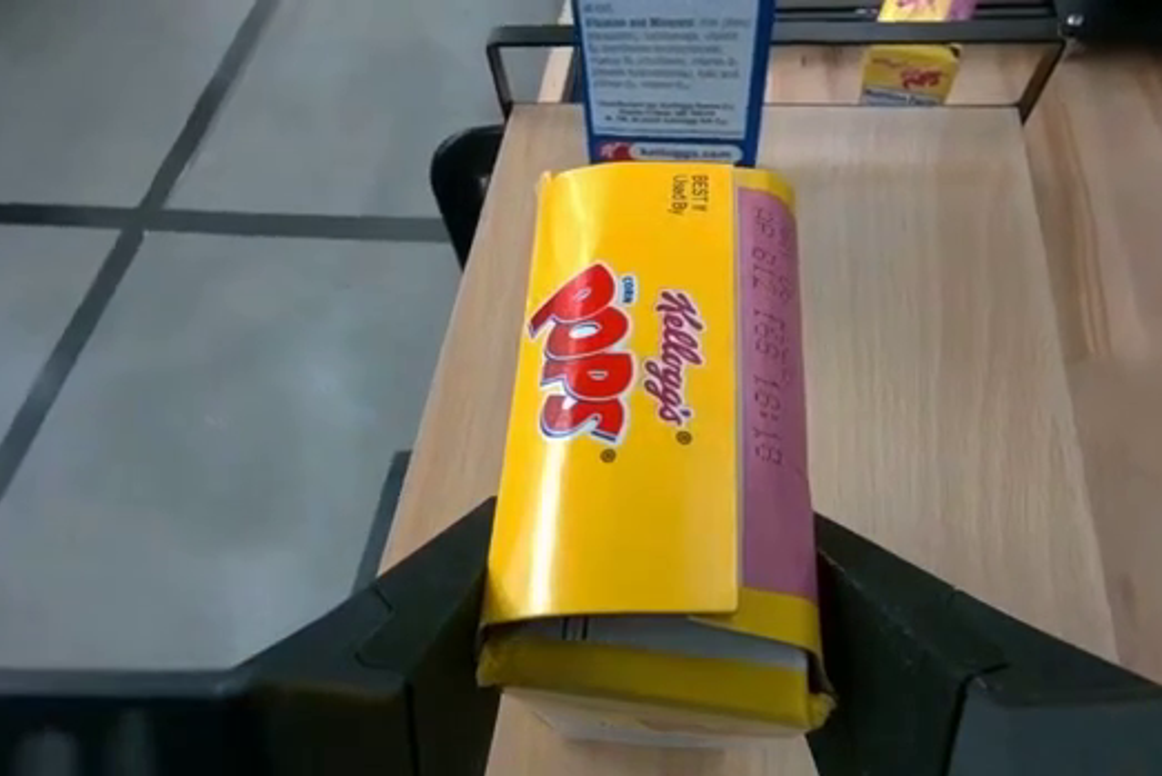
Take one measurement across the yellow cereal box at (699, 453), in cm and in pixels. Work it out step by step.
True size ≈ 3.5 cm
Opposite edges: (505, 453), (805, 453)
Apparent size = 805 − 505 = 300 px
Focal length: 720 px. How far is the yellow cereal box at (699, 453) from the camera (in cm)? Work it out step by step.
Distance from the camera = focal length × true size ÷ apparent size = 720 × 3.5 ÷ 300 = 8.4 cm
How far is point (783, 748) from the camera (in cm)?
17.1
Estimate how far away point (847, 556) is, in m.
0.083
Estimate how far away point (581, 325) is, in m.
0.090
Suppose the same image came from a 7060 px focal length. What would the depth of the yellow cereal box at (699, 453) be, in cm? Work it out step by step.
Distance from the camera = focal length × true size ÷ apparent size = 7060 × 3.5 ÷ 300 = 82.4 cm
